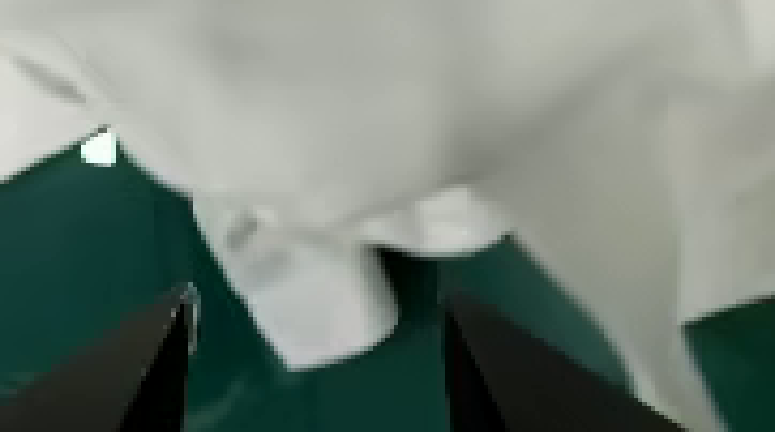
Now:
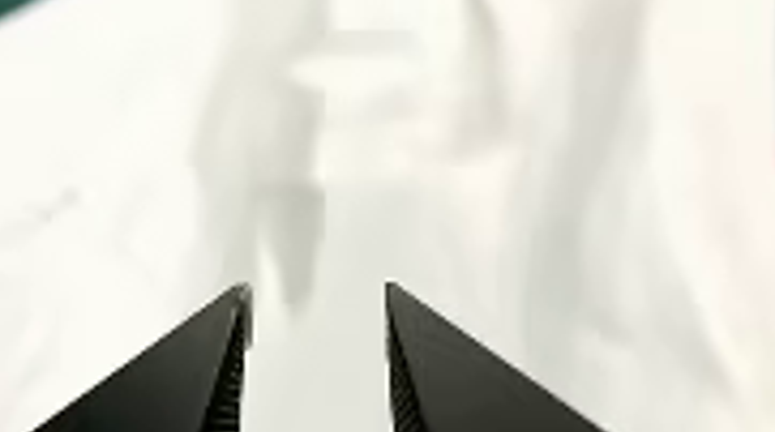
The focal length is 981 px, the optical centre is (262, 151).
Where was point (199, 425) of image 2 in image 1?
on the gripper
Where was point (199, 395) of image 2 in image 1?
on the gripper
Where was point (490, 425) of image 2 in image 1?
on the gripper
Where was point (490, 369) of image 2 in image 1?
on the gripper
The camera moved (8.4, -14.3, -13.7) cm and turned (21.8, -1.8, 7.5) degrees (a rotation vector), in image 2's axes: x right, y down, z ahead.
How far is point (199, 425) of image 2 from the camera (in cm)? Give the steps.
In image 1: it moves with the camera, so can't triangulate
Estimated depth ≈ 15.2 cm
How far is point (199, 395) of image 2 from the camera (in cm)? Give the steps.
In image 1: it moves with the camera, so can't triangulate
Estimated depth ≈ 15.2 cm
